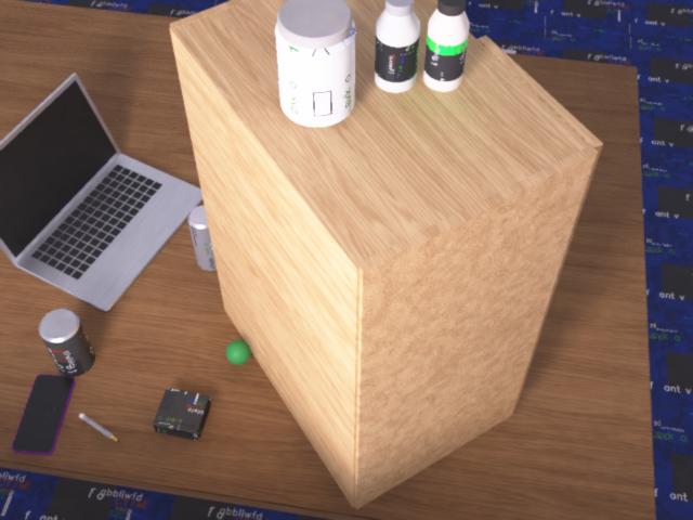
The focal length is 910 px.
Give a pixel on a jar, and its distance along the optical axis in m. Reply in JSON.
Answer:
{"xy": [316, 61], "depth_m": 0.934}

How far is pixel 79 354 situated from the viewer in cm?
151.1

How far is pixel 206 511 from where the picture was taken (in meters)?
2.387

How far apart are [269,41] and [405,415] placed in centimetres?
52.9

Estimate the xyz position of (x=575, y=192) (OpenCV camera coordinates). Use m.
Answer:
(0.262, -0.078, 1.039)

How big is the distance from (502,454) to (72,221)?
2.996 feet

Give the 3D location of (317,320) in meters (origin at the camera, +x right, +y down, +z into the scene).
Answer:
(-0.035, 0.074, 1.114)

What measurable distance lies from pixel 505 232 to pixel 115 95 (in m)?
1.212

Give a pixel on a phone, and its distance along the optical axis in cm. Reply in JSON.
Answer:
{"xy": [43, 415], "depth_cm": 150.4}

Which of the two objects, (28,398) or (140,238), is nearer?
(28,398)

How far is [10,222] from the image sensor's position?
5.427 feet

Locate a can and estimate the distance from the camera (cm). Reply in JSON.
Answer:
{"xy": [67, 342], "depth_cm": 146.9}

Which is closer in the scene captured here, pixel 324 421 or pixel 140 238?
pixel 324 421

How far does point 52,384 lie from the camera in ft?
5.047

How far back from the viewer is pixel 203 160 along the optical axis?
1275 mm

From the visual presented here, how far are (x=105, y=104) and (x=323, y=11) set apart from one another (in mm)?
1124

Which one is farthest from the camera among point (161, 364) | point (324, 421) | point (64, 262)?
point (64, 262)

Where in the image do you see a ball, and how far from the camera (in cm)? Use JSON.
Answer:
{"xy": [238, 352], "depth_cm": 153.9}

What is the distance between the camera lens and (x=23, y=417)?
150.1 cm

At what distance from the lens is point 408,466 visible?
1407 mm

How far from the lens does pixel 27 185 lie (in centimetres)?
167.0
